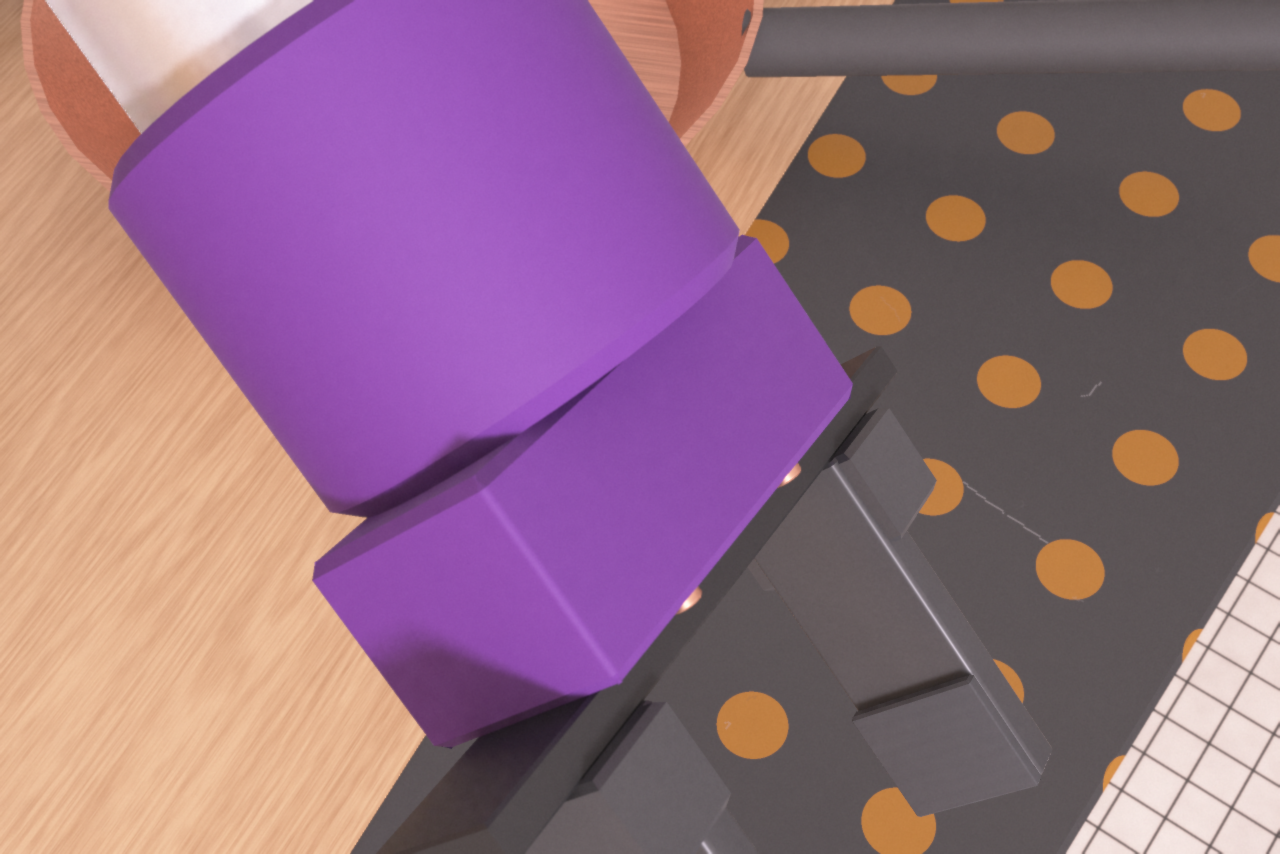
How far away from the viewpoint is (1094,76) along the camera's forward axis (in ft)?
1.874

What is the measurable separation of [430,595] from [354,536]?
15mm

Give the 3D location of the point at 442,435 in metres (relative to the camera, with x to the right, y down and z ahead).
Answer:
(-0.024, 0.001, 0.199)

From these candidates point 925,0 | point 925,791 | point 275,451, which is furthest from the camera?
point 925,0

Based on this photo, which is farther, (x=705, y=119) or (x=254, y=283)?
(x=705, y=119)

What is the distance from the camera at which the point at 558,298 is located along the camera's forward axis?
0.197 m

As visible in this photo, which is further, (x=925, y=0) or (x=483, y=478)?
(x=925, y=0)

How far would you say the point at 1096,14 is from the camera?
49.7 centimetres

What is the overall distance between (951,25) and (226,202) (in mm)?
357

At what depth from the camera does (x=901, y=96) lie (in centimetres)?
56.7

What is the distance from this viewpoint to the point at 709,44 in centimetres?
55.1

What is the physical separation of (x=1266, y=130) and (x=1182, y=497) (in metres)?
0.152

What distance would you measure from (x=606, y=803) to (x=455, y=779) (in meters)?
0.022

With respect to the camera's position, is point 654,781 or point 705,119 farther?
point 705,119

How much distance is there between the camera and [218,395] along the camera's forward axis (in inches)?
19.81

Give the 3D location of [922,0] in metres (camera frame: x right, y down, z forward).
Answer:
(0.101, -0.153, 0.592)

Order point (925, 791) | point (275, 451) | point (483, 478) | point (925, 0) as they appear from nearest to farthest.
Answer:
point (483, 478) < point (925, 791) < point (275, 451) < point (925, 0)

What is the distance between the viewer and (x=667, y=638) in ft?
0.698

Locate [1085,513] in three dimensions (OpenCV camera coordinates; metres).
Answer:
(0.129, 0.025, 0.478)

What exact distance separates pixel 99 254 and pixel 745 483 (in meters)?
0.366

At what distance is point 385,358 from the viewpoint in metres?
0.197

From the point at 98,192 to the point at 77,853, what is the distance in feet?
0.740

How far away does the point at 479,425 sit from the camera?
19.8 centimetres
